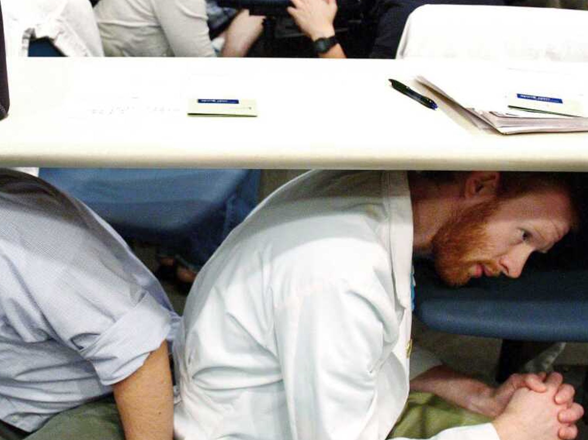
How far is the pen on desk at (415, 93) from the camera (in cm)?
118.4
